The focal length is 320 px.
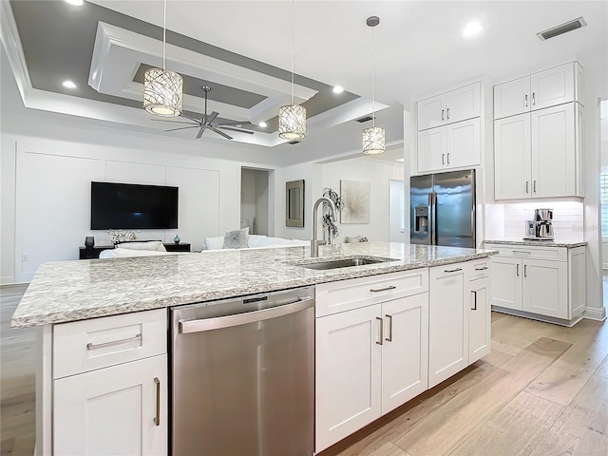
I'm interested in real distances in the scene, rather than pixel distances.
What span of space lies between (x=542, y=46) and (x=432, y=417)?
3.57m

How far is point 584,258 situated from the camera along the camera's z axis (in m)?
3.60

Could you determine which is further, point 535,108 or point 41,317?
point 535,108

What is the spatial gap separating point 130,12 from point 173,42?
90 cm

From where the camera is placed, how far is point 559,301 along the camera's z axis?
331 cm

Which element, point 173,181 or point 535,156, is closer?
point 535,156

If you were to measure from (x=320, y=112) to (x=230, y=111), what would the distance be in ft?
5.48

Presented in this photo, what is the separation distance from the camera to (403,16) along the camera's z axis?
2688 mm

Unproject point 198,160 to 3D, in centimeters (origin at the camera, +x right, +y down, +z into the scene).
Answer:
(-236, -151, 712)

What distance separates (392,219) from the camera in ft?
30.4

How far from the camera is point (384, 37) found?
3000mm

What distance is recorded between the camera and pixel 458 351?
215 centimetres

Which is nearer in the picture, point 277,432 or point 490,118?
point 277,432

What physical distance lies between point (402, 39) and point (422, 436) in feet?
10.5

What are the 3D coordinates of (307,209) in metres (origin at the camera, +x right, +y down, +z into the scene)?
(0.08, -0.44, 7.62)

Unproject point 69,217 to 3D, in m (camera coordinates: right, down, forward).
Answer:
(-4.21, -0.20, 5.75)

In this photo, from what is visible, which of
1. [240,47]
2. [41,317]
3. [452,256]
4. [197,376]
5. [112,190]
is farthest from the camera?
[112,190]

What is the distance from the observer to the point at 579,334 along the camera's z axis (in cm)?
311

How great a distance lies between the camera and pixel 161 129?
624 cm

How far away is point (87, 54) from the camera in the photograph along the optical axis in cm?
380

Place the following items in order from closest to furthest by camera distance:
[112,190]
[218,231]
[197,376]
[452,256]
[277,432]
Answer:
[197,376] < [277,432] < [452,256] < [112,190] < [218,231]

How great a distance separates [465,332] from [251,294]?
5.61 ft

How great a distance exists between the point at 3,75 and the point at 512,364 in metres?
6.02
